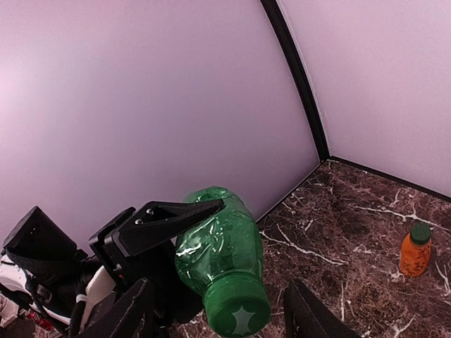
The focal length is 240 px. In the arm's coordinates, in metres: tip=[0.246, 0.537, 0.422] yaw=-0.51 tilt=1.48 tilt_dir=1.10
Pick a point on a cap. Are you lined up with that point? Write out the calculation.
Cap: at (235, 299)
Spot straight below the gripper: (225, 297)
Offset right in the picture ≈ 0.005 m
Offset up in the picture ≈ -0.002 m
Picture right, in the arm's axes = (cos(yaw), sin(yaw)) = (cos(-0.51), sin(-0.51)) = (0.873, -0.488)
Picture up, in the arm's axes = (-sin(yaw), cos(yaw)) = (0.488, 0.873)
Move = offset right * picture right + offset up * picture up = 0.005 * (0.873, -0.488) + (-0.002) * (0.488, 0.873) = (0.003, -0.004) m
Goal = tip + move = (0.246, 0.537) + (0.003, -0.004) = (0.249, 0.533) m
Distance to move = sqrt(0.003^2 + (-0.004)^2) = 0.005 m
Lined up (within 0.02 m)? 0.005 < 0.02, so yes
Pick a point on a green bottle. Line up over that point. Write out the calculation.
Green bottle: at (220, 253)
Spot straight below the gripper: (225, 297)
Offset right in the picture ≈ -0.005 m
Offset up in the picture ≈ 0.033 m
Picture right, in the arm's axes = (cos(yaw), sin(yaw)) = (cos(-0.51), sin(-0.51)) = (0.873, -0.488)
Picture up, in the arm's axes = (-sin(yaw), cos(yaw)) = (0.488, 0.873)
Move = offset right * picture right + offset up * picture up = -0.005 * (0.873, -0.488) + 0.033 * (0.488, 0.873) = (0.012, 0.031) m
Goal = tip + move = (0.246, 0.537) + (0.012, 0.031) = (0.258, 0.568) m
Distance to move = sqrt(0.012^2 + 0.031^2) = 0.033 m
Lined up already (within 0.02 m)? 0.033 >= 0.02, so no
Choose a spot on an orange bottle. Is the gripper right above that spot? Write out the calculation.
Orange bottle: at (417, 244)
Spot straight below the gripper: (225, 297)
Offset right in the picture ≈ 0.231 m
Offset up in the picture ≈ 0.138 m
Picture right, in the arm's axes = (cos(yaw), sin(yaw)) = (cos(-0.51), sin(-0.51)) = (0.873, -0.488)
Picture up, in the arm's axes = (-sin(yaw), cos(yaw)) = (0.488, 0.873)
Move = offset right * picture right + offset up * picture up = 0.231 * (0.873, -0.488) + 0.138 * (0.488, 0.873) = (0.269, 0.008) m
Goal = tip + move = (0.246, 0.537) + (0.269, 0.008) = (0.515, 0.545) m
Distance to move = sqrt(0.269^2 + 0.008^2) = 0.269 m
Lined up (within 0.02 m)? 0.269 >= 0.02, so no
